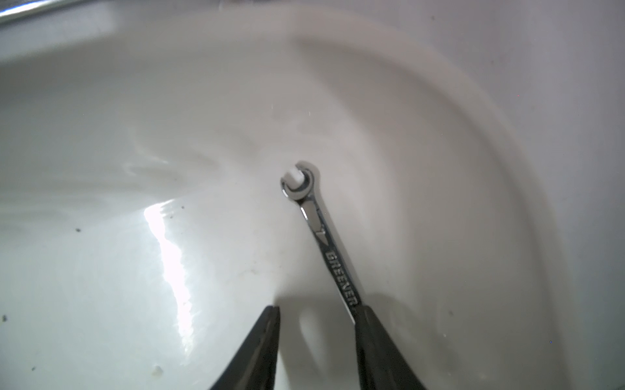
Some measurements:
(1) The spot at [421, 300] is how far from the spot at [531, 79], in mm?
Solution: 114 millimeters
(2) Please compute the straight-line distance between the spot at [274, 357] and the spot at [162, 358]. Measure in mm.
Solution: 51 millimeters
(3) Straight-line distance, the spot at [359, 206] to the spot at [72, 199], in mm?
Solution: 118 millimeters
